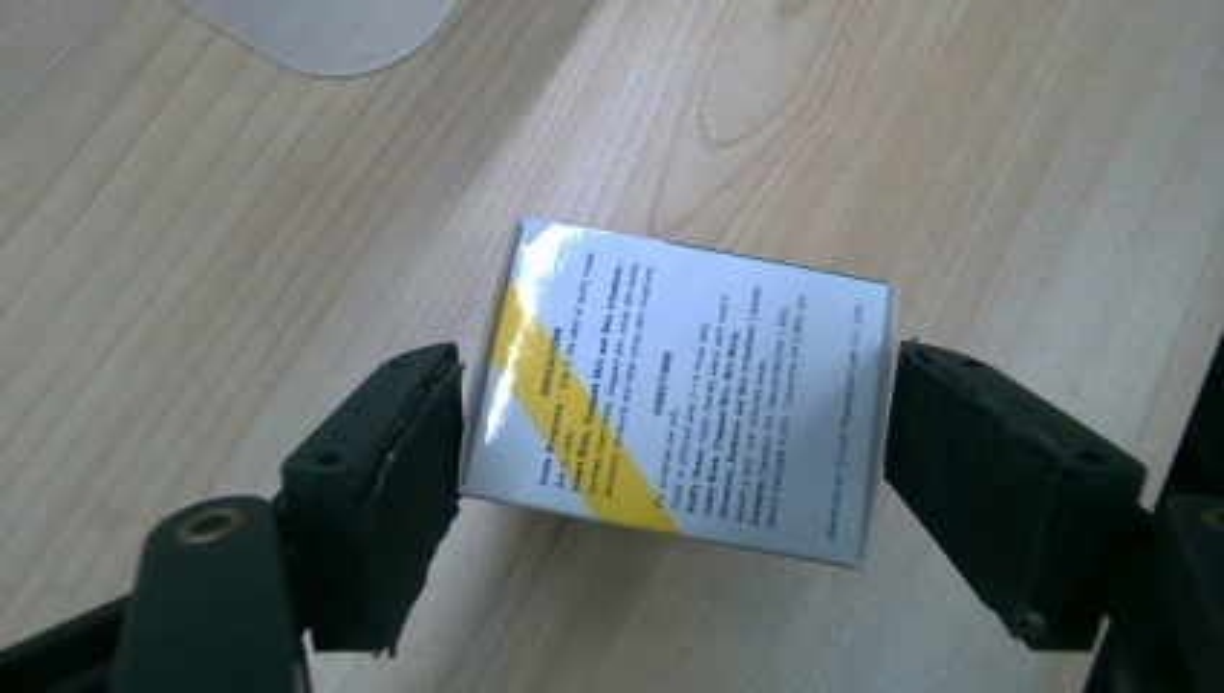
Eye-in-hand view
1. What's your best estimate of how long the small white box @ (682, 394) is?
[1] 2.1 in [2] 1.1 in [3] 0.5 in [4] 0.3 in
1
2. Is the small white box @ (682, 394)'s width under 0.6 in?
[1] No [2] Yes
1
